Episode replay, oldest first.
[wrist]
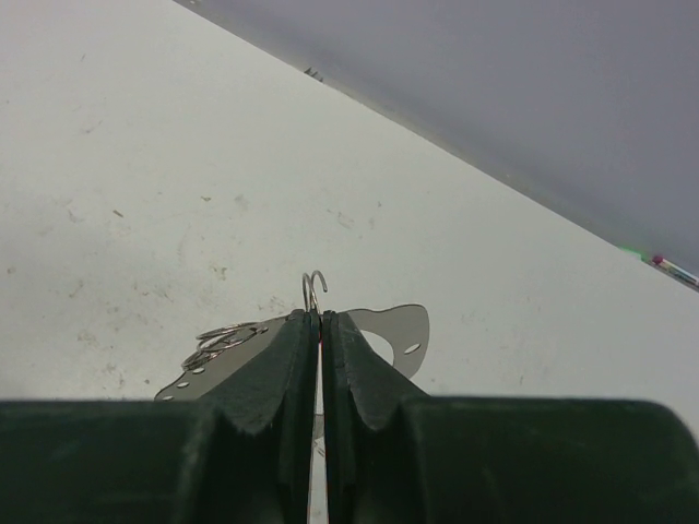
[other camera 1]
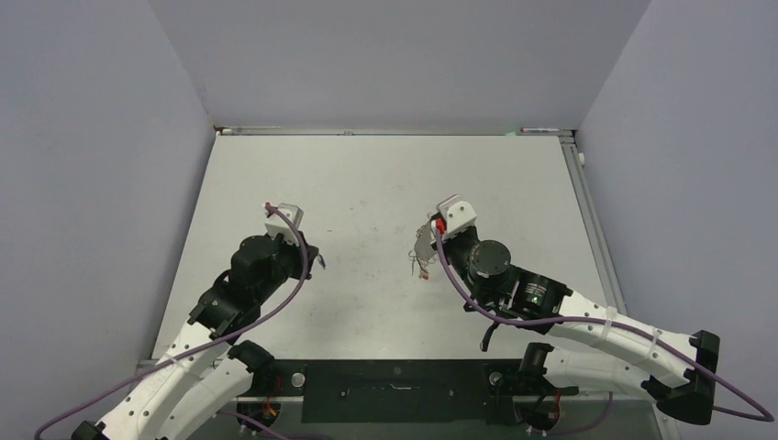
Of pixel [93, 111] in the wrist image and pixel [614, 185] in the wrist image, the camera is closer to pixel [93, 111] in the wrist image.
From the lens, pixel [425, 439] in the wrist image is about 3.7 cm away.
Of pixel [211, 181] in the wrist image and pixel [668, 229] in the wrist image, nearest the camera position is pixel [211, 181] in the wrist image.
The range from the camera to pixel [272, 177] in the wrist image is 56.6 cm.
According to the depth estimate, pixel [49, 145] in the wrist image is 50.3 cm from the camera.
